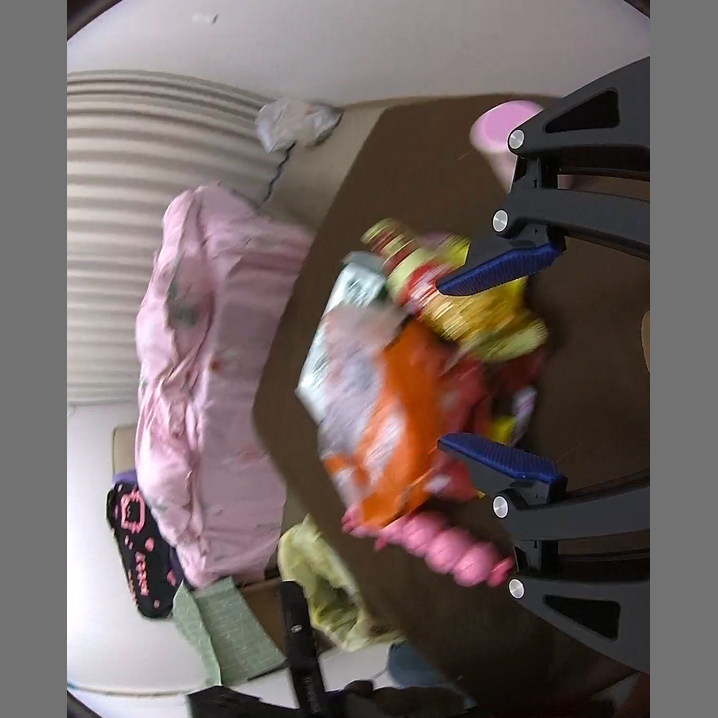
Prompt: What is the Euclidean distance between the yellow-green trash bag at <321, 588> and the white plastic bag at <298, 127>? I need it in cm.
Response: 187.7

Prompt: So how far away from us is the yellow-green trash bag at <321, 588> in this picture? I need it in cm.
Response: 38.0

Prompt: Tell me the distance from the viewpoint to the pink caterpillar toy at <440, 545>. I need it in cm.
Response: 17.1

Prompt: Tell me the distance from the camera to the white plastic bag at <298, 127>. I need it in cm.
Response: 122.5

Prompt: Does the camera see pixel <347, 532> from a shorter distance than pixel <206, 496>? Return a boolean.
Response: True

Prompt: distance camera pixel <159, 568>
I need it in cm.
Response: 116.6

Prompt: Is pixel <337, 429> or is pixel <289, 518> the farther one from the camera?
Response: pixel <289, 518>

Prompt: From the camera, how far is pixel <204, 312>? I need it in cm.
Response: 43.0

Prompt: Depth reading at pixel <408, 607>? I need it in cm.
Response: 20.0

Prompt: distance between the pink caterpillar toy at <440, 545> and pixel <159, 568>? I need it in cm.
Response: 203.0

